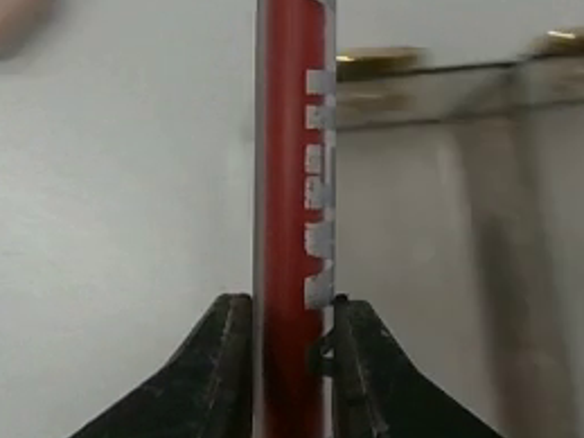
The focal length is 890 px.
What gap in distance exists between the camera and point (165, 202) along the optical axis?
30.9cm

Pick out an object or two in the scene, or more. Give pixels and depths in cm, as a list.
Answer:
- slim glossy red tube (296,102): 13.0 cm

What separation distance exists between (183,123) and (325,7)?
7.33 inches

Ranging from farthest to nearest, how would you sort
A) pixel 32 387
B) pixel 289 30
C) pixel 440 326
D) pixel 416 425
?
pixel 440 326 > pixel 32 387 > pixel 289 30 > pixel 416 425

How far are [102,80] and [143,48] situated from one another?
0.018 m

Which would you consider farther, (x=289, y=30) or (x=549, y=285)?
(x=549, y=285)

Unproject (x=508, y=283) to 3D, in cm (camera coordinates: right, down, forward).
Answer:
(7.8, 2.3, 32.3)

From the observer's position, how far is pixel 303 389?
13.2cm

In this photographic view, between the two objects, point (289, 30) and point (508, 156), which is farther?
point (508, 156)

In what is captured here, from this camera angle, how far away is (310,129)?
0.131 metres

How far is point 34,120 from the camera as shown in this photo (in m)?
0.305

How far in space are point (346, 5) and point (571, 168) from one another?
0.104 meters

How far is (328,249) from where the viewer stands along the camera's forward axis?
0.134 meters

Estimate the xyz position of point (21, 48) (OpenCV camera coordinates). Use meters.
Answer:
(-0.094, -0.059, 0.306)

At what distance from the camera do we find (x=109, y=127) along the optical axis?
30.8 cm

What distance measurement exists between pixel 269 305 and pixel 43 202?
0.616ft

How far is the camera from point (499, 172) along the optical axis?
32.7 cm

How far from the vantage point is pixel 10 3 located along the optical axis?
281 mm
